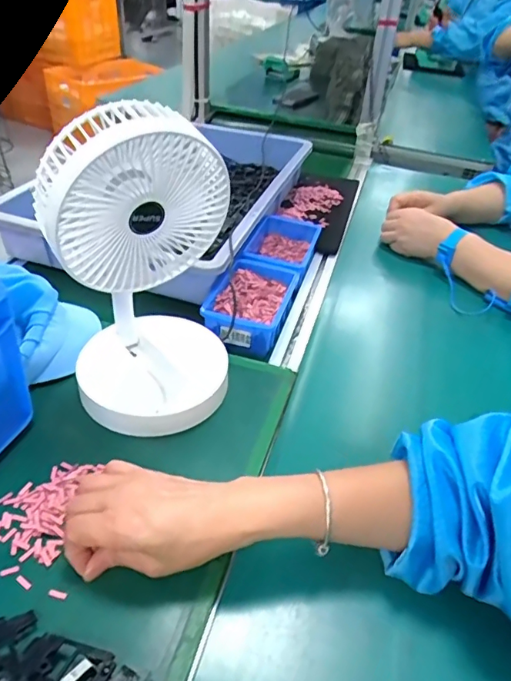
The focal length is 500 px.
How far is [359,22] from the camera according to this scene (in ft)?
4.985

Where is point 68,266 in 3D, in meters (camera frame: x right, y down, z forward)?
(-0.151, -0.060, 0.401)

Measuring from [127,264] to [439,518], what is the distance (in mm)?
330

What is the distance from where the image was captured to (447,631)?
15.00 inches

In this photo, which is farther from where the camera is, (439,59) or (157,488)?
(439,59)

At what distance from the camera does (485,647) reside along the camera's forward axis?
37.1 cm

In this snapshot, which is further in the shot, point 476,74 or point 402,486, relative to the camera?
point 476,74

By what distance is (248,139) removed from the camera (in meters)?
1.036

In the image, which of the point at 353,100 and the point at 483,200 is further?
the point at 353,100

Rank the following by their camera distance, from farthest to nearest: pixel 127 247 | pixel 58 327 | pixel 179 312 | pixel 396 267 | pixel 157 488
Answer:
pixel 396 267 > pixel 179 312 > pixel 58 327 > pixel 127 247 > pixel 157 488

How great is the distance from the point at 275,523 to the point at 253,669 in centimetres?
10.9

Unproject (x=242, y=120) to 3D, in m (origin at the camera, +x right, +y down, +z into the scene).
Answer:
(-0.034, -0.560, 1.257)

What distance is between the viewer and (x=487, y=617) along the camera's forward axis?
0.385m

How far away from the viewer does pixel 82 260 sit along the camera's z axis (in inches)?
15.98

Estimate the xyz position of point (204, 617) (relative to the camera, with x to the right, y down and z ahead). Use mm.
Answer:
(-38, 207, 370)

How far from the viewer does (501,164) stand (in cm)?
142.5

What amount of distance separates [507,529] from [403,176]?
3.184 ft

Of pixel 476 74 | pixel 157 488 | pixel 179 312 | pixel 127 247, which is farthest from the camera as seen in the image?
pixel 476 74

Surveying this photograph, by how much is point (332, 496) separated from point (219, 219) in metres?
0.264

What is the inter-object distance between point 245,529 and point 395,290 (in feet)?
1.811

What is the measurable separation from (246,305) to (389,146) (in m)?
0.758

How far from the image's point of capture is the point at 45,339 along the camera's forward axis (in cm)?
53.0

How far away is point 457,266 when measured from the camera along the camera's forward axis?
0.783m
